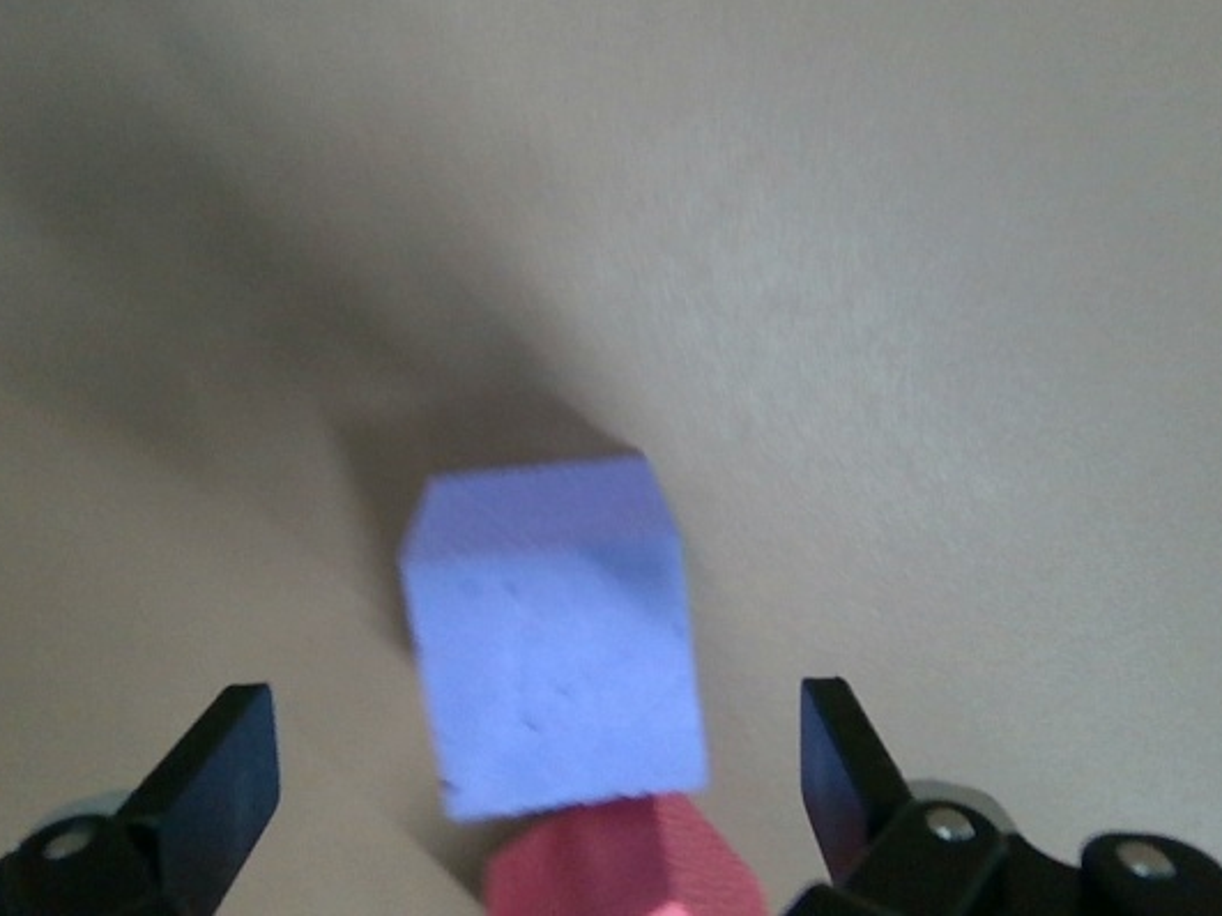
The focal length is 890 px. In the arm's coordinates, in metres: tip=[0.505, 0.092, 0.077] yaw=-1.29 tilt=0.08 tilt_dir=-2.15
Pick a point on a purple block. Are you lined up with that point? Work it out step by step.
Purple block: at (544, 583)
Going straight down, the gripper lands at: (540, 634)
Offset right in the picture ~ 0.001 m
Offset up in the picture ~ 0.011 m
Picture right, in the arm's axes = (cos(yaw), sin(yaw)) = (cos(-1.29), sin(-1.29)) = (0.277, -0.961)
Picture up, in the arm's axes = (-sin(yaw), cos(yaw)) = (0.961, 0.277)
Move = offset right * picture right + offset up * picture up = 0.001 * (0.277, -0.961) + 0.011 * (0.961, 0.277) = (0.011, 0.002) m
New position = tip + move = (0.505, 0.092) + (0.011, 0.002) = (0.516, 0.094) m
Distance to move = sqrt(0.011**2 + 0.002**2) = 0.011 m
Lined up (within 0.02 m)? 0.011 < 0.02, so yes
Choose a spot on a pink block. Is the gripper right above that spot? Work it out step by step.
Pink block: at (647, 857)
Going straight down, the gripper lands at: (540, 634)
Offset right in the picture ~ 0.025 m
Offset up in the picture ~ -0.075 m
Picture right, in the arm's axes = (cos(yaw), sin(yaw)) = (cos(-1.29), sin(-1.29)) = (0.277, -0.961)
Picture up, in the arm's axes = (-sin(yaw), cos(yaw)) = (0.961, 0.277)
Move = offset right * picture right + offset up * picture up = 0.025 * (0.277, -0.961) + (-0.075) * (0.961, 0.277) = (-0.065, -0.045) m
New position = tip + move = (0.505, 0.092) + (-0.065, -0.045) = (0.440, 0.047) m
Distance to move = sqrt((-0.065)**2 + (-0.045)**2) = 0.079 m
Lined up (within 0.02 m)? 0.079 >= 0.02, so no
